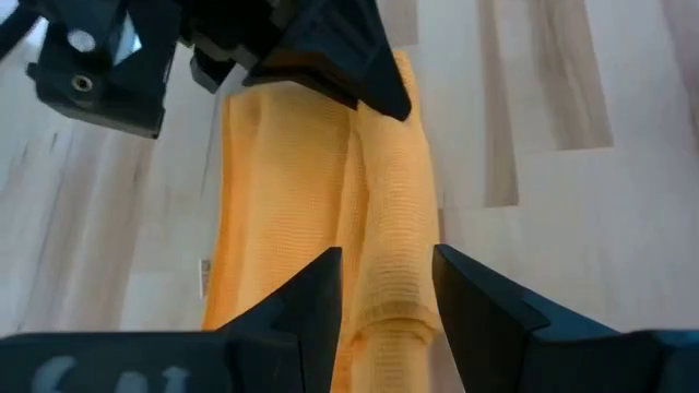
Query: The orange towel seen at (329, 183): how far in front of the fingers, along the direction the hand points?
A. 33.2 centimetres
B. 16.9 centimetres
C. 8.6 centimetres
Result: C
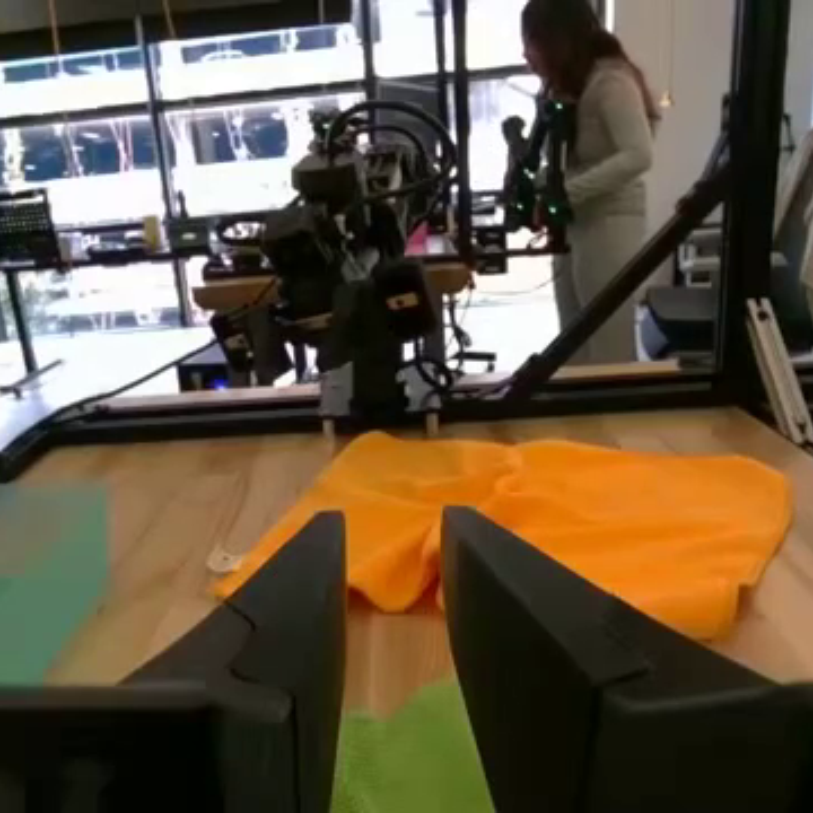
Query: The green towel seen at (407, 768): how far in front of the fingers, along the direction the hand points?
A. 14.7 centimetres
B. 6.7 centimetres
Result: A
